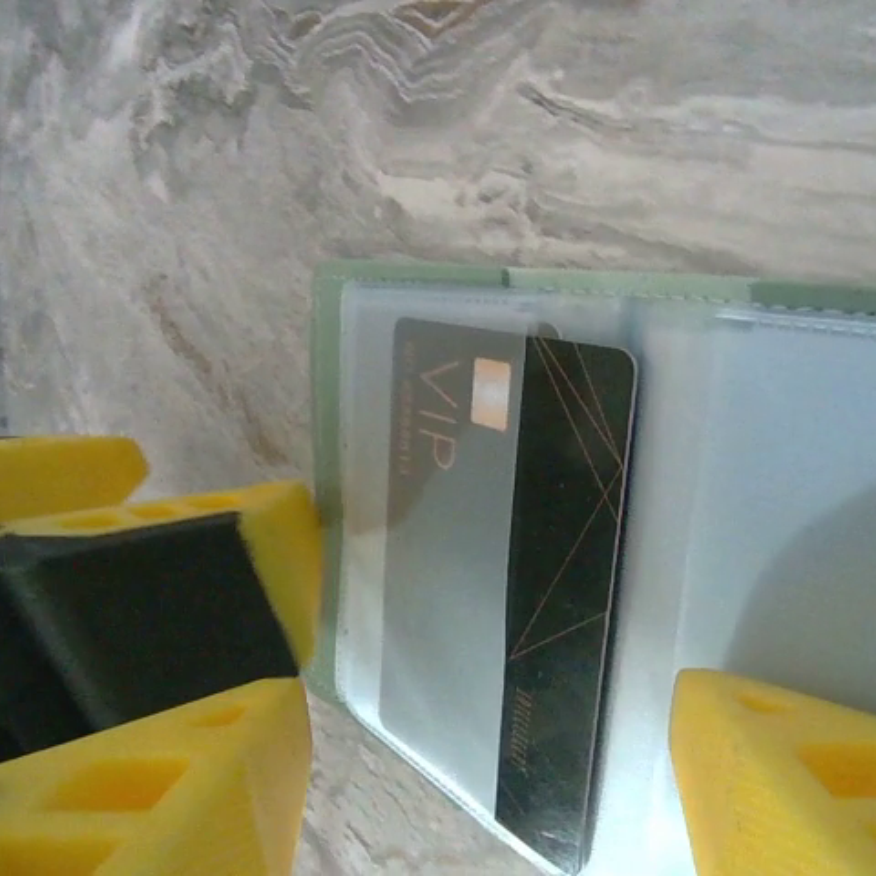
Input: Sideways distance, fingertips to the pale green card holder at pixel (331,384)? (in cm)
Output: Left 3.8 cm
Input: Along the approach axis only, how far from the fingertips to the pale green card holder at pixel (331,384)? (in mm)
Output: ~92 mm
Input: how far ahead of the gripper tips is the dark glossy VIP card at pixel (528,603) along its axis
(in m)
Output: ~0.031 m
